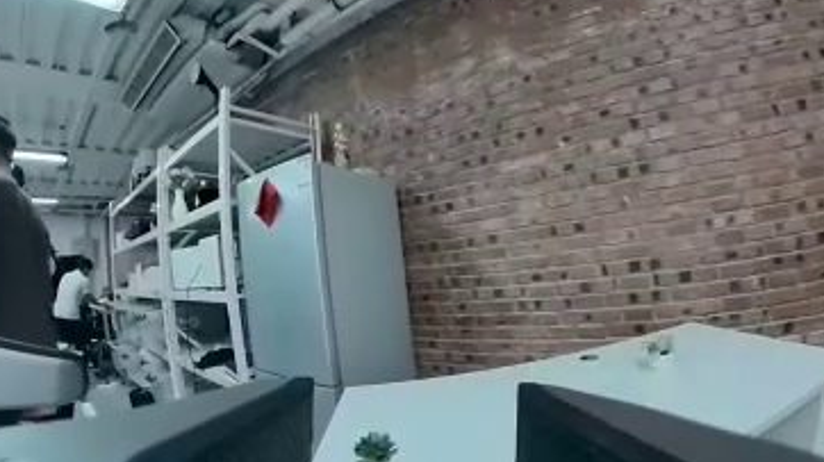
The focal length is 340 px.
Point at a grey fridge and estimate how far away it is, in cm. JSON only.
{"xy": [326, 308], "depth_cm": 110.0}
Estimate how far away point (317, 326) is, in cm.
109.9
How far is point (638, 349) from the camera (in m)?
0.839
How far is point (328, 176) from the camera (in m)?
1.212
